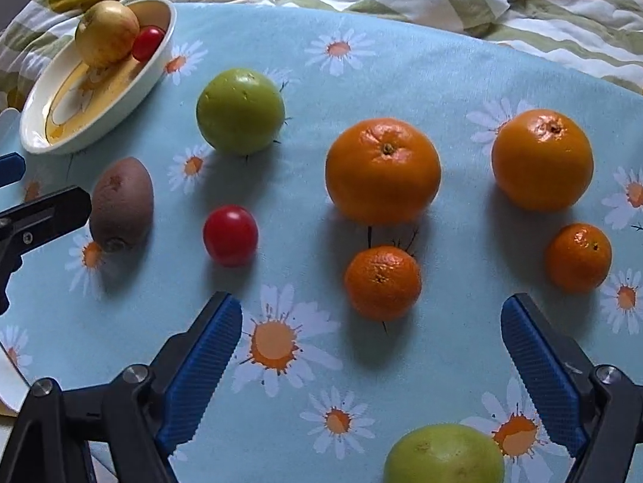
Prompt: A scanner reads this picture one horizontal line at a time, beginning with the bottom line. Which of the pale green fruit at pixel [444, 475] or the small mandarin at pixel [381, 281] does it reach first?
(A) the small mandarin (B) the pale green fruit
Response: B

Prompt: Would it be correct to say the pale green fruit at pixel [444, 475] sits farther from the lens than the small mandarin at pixel [381, 281]?
(A) no (B) yes
Response: A

Prompt: Would the test x < width / 2 evaluate to true for the pale green fruit at pixel [444, 475]?
(A) yes (B) no
Response: B

Prompt: First claim: the small mandarin at pixel [381, 281] is not nearer the camera than the pale green fruit at pixel [444, 475]. Second claim: the pale green fruit at pixel [444, 475] is not nearer the camera than the small mandarin at pixel [381, 281]. Which is accurate, the second claim or the first claim?
(A) the first claim (B) the second claim
Response: A

Prompt: Should a centred tool travel towards or away from the right side of the frame to grab the pale green fruit at pixel [444, 475]?
(A) towards (B) away from
Response: A

